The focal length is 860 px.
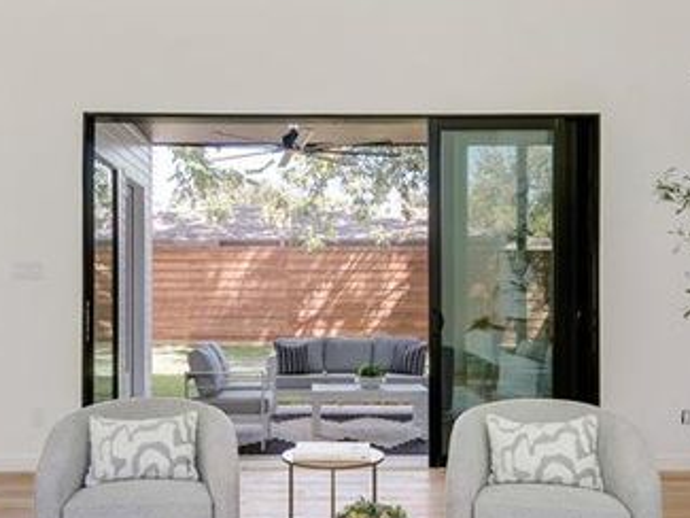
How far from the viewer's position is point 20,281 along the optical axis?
217 inches

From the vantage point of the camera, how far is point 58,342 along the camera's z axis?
550cm

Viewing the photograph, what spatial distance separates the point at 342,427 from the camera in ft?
23.4

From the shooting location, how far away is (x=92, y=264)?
559cm

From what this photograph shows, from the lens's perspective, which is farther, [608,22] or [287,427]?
[287,427]

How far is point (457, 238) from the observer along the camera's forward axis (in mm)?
5727

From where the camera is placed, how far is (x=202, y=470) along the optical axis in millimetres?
3320

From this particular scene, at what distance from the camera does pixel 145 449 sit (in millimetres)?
3334

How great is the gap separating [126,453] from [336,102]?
3.02 meters

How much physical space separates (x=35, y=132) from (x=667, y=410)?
4.49m

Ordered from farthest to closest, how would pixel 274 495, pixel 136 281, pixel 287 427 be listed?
pixel 136 281, pixel 287 427, pixel 274 495

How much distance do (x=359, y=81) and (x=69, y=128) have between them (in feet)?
6.26

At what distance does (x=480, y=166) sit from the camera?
5.72 m

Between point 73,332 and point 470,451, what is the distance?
3.17 metres

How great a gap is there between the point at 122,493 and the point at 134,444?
0.25m

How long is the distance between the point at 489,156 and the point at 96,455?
11.1ft

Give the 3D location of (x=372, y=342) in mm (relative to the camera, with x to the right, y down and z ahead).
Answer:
(269, 875, 8837)

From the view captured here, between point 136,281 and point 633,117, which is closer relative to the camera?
point 633,117

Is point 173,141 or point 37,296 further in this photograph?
point 173,141

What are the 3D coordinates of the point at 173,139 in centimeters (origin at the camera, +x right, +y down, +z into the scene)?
(-167, -114, 830)

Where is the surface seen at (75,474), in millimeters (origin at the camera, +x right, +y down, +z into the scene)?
(-1044, 835, 3249)

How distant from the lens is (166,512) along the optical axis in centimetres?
312

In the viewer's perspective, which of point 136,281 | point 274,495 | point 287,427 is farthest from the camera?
point 136,281
